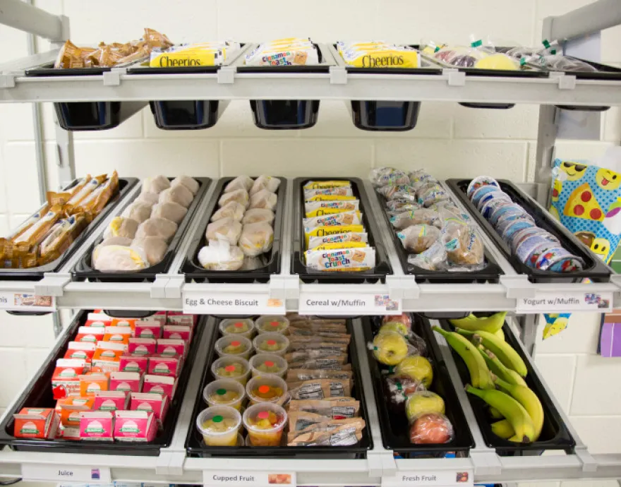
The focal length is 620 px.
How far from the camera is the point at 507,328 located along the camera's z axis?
7.29ft

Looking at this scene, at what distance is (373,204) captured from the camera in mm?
1989

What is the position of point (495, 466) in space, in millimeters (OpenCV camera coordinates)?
(476, 574, 1588)

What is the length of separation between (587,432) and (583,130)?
1.63m

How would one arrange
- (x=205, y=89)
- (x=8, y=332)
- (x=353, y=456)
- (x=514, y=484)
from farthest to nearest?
(x=8, y=332)
(x=514, y=484)
(x=353, y=456)
(x=205, y=89)

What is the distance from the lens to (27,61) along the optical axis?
168 centimetres

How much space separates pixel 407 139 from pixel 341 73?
113 cm

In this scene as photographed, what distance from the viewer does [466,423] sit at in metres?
1.71

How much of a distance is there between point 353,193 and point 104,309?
37.0 inches

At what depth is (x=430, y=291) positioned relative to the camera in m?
1.45

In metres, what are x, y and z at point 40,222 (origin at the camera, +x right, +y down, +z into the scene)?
(-0.76, -0.06, 1.74)

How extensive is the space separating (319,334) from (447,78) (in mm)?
1018

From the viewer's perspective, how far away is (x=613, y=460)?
1.63 m

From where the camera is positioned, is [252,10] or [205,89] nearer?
[205,89]

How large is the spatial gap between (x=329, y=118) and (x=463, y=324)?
3.03ft

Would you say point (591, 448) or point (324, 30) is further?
point (591, 448)

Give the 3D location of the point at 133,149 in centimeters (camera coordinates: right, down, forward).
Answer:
(-69, -37, 242)

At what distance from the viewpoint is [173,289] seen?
4.75ft

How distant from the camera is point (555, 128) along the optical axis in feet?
6.79

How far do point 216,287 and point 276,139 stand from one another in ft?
3.55

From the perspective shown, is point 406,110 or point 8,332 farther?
point 8,332

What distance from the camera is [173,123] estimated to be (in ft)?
5.34

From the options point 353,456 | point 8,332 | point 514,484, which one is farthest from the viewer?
point 8,332
